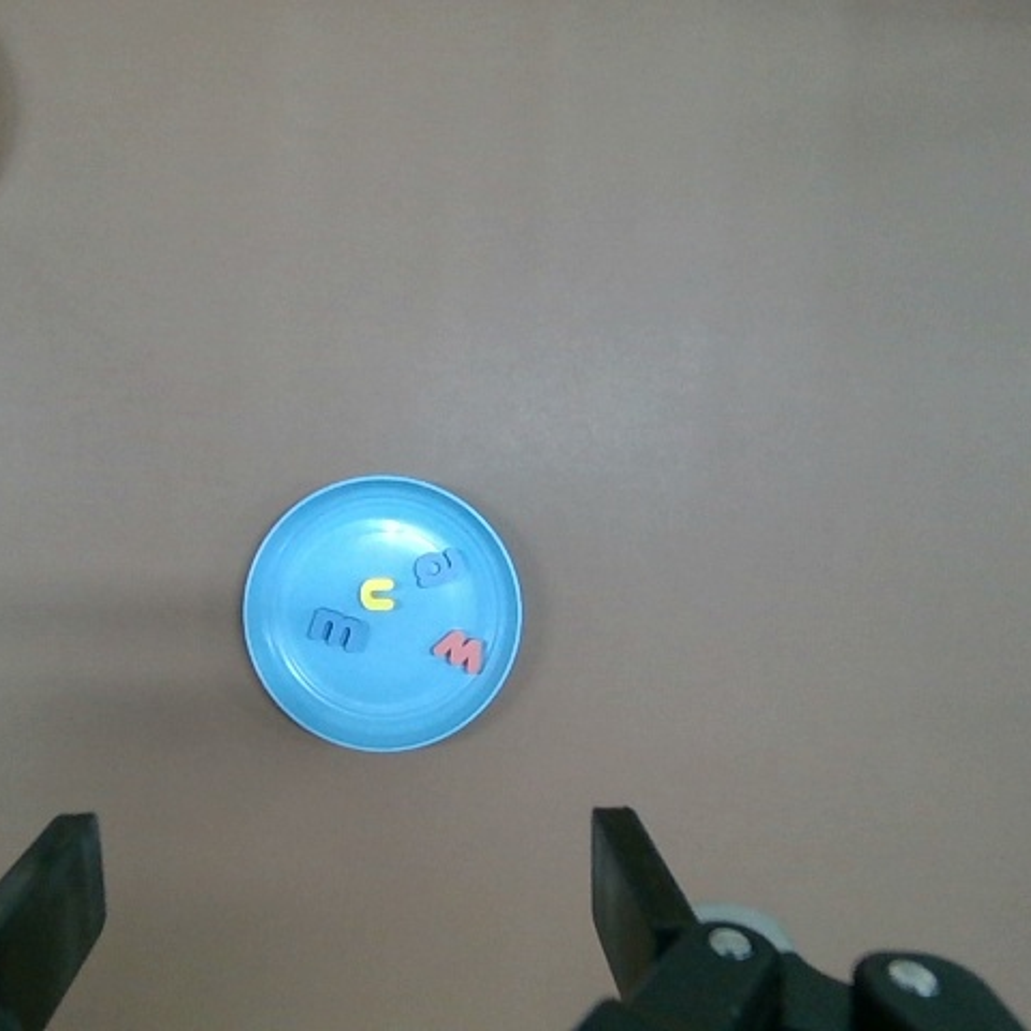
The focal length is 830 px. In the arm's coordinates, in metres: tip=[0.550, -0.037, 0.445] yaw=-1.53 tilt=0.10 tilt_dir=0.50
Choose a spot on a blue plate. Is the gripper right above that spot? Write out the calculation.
Blue plate: at (383, 606)
Spot straight below the gripper: (411, 583)
Error right in the picture ≈ -0.021 m
Error up in the picture ≈ -0.017 m
Picture right, in the arm's axes = (cos(yaw), sin(yaw)) = (cos(-1.53), sin(-1.53)) = (0.041, -0.999)
Picture up, in the arm's axes = (-sin(yaw), cos(yaw)) = (0.999, 0.041)
Move = error right * picture right + error up * picture up = -0.021 * (0.041, -0.999) + (-0.017) * (0.999, 0.041) = (-0.018, 0.020) m
Goal = tip + move = (0.550, -0.037) + (-0.018, 0.020) = (0.532, -0.017) m
Length of the move = sqrt((-0.018)^2 + 0.020^2) = 0.027 m
Lined up (within 0.02 m)? 0.027 >= 0.02, so no
